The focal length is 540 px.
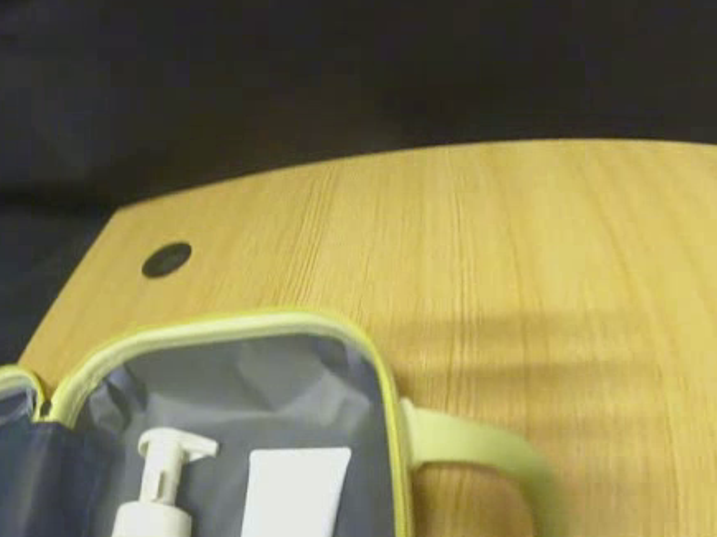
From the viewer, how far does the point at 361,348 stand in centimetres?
32.9

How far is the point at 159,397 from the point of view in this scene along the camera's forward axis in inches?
16.18

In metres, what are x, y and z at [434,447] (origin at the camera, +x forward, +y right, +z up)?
(0.306, 0.050, -0.120)

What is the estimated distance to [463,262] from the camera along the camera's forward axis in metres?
0.489

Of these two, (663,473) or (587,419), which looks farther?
(587,419)

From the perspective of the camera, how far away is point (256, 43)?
0.463 m

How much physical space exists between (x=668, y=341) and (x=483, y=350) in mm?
156

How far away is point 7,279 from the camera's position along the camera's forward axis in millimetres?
798

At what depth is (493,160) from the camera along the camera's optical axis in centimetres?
61.2

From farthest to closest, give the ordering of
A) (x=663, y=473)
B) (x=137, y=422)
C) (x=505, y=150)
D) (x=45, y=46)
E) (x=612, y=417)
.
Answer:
(x=505, y=150) → (x=45, y=46) → (x=137, y=422) → (x=612, y=417) → (x=663, y=473)

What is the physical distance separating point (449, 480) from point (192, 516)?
184mm

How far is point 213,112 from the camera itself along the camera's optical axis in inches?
21.40

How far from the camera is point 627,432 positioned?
1.052ft

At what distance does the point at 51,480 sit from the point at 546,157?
2.039 feet

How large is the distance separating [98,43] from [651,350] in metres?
0.583

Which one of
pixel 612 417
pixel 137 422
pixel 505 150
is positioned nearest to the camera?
pixel 612 417

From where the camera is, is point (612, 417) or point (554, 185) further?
point (554, 185)

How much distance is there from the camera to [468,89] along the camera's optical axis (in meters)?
0.491

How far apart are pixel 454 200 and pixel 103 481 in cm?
46.2

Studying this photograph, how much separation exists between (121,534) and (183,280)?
36.5cm

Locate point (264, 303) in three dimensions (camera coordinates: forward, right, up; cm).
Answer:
(51.4, -9.2, -3.9)

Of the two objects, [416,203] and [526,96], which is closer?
[526,96]

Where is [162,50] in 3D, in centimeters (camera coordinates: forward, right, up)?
(46.8, -17.3, 26.0)
